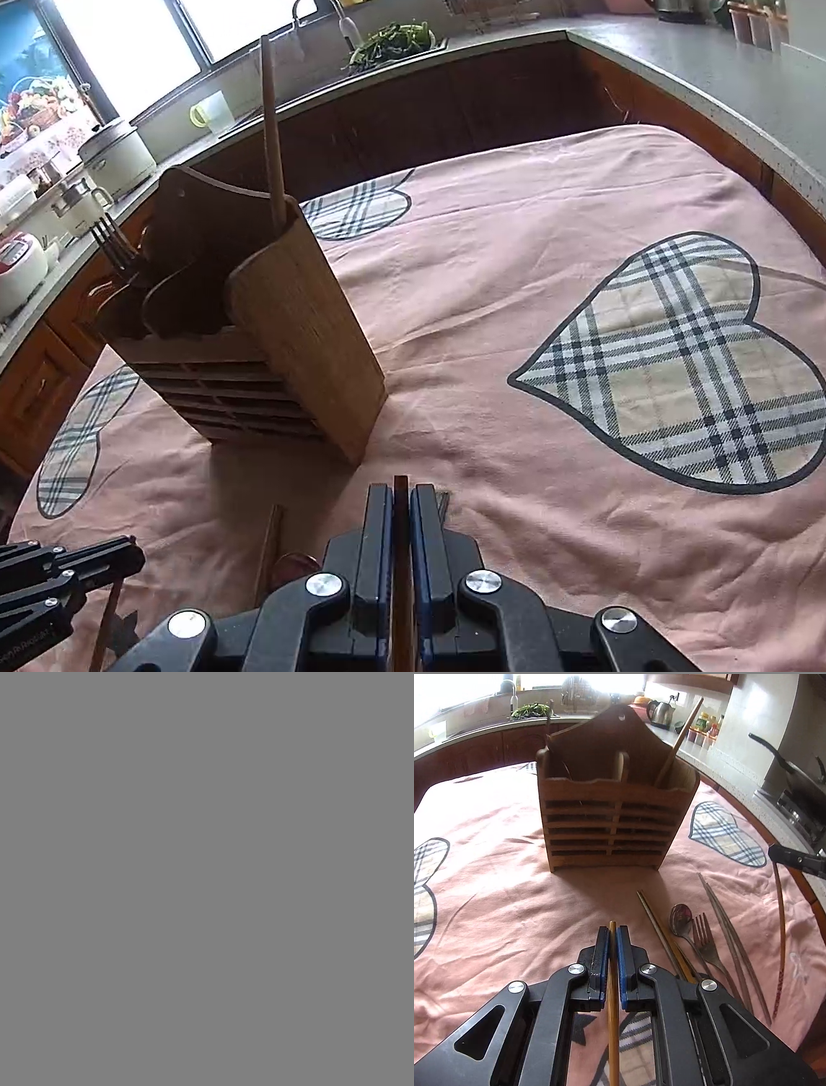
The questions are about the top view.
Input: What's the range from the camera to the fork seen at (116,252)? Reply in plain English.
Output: Relative to the camera, the fork seen at (116,252) sits at a depth of 25.1 centimeters.
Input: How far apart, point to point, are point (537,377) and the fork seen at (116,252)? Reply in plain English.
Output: Between point (537,377) and the fork seen at (116,252), the distance is 28.8 centimeters.
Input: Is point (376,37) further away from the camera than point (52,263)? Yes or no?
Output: Yes.
